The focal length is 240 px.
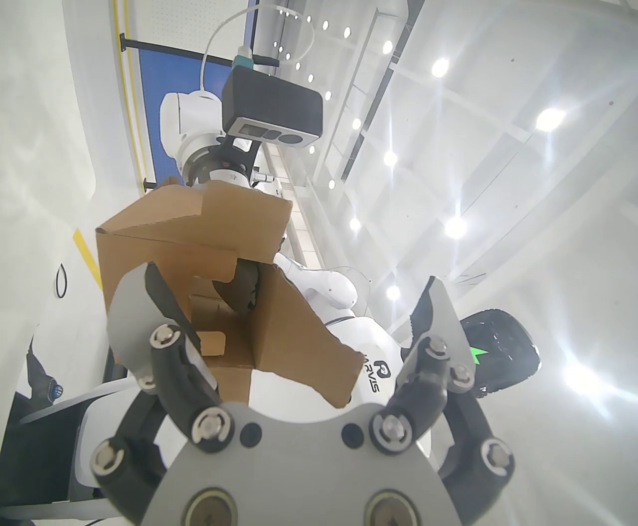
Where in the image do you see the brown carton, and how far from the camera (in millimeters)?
[199, 233], 109 millimeters

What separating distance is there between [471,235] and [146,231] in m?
4.757

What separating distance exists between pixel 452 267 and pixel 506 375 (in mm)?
4322

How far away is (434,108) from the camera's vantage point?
404.1 cm

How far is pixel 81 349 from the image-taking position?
1.493 meters

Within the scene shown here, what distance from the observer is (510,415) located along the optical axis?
10.135 ft

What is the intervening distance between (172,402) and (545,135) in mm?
4761

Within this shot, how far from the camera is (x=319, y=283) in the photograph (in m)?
0.606

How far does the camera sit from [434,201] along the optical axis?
423.0 centimetres

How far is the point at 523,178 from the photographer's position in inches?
126.91

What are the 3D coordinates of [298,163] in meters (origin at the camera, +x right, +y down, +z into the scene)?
(-0.181, -3.168, 7.200)

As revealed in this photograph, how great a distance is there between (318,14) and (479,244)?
22.333 feet

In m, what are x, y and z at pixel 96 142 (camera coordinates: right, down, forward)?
(-1.568, -0.942, 1.691)

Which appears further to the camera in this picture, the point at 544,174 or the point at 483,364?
the point at 544,174

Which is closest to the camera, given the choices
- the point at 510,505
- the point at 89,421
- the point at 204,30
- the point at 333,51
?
the point at 89,421

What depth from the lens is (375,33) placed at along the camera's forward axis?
4700 millimetres

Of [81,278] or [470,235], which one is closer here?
[81,278]

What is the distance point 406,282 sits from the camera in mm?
4854
